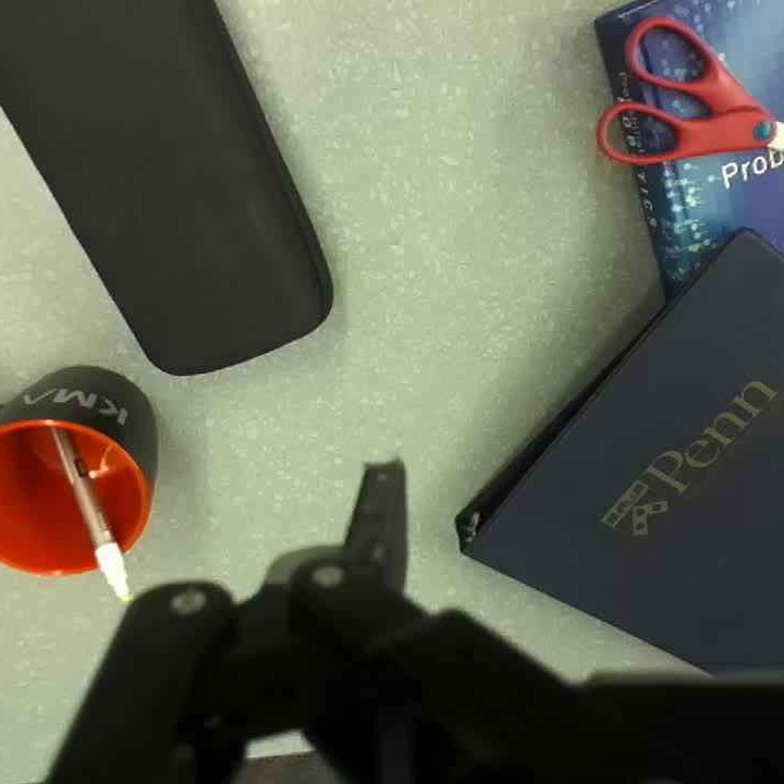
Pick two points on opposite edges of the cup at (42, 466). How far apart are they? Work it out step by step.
Actual span ≈ 9.4 cm
Edges: (18, 395), (78, 573)
Span in the image = sqrt((78 - 18)^2 + (573 - 395)^2) = 188 px
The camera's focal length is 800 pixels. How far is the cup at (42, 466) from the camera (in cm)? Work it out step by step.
Distance = focal length * actual span / span in the image = 800 * 9.4 / 188 = 40.0 cm
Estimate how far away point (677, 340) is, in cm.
44.9
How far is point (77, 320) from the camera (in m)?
0.44
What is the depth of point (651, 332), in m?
0.45
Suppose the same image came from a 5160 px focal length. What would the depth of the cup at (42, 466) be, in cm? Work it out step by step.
Distance = focal length * actual span / span in the image = 5160 * 9.4 / 188 = 258.0 cm
